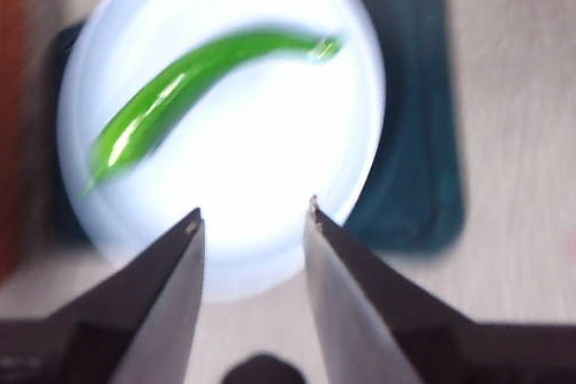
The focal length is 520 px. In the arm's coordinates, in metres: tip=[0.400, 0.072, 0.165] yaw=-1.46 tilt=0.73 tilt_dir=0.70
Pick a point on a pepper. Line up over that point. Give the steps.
Pepper: at (188, 83)
Spot straight below the gripper: (380, 229)
Offset right in the picture ≈ -0.095 m
Offset up in the picture ≈ 0.078 m
Picture right, in the arm's axes = (cos(yaw), sin(yaw)) = (cos(-1.46), sin(-1.46)) = (0.111, -0.994)
Picture up, in the arm's axes = (-sin(yaw), cos(yaw)) = (0.994, 0.111)
Move = offset right · picture right + offset up · picture up = -0.095 · (0.111, -0.994) + 0.078 · (0.994, 0.111) = (0.067, 0.103) m
New position = tip + move = (0.400, 0.072) + (0.067, 0.103) = (0.467, 0.175) m
Distance to move = √(0.067² + 0.103²) = 0.123 m
Lined up to begin with (within 0.02 m)? 0.123 ≥ 0.02, so no
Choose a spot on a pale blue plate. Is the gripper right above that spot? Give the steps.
Pale blue plate: at (270, 145)
Spot straight below the gripper: (380, 229)
Offset right in the picture ≈ -0.057 m
Offset up in the picture ≈ 0.045 m
Picture right, in the arm's axes = (cos(yaw), sin(yaw)) = (cos(-1.46), sin(-1.46)) = (0.111, -0.994)
Picture up, in the arm's axes = (-sin(yaw), cos(yaw)) = (0.994, 0.111)
Move = offset right · picture right + offset up · picture up = -0.057 · (0.111, -0.994) + 0.045 · (0.994, 0.111) = (0.038, 0.062) m
New position = tip + move = (0.400, 0.072) + (0.038, 0.062) = (0.438, 0.134) m
Distance to move = √(0.038² + 0.062²) = 0.073 m
Lined up (within 0.02 m)? 0.073 ≥ 0.02, so no
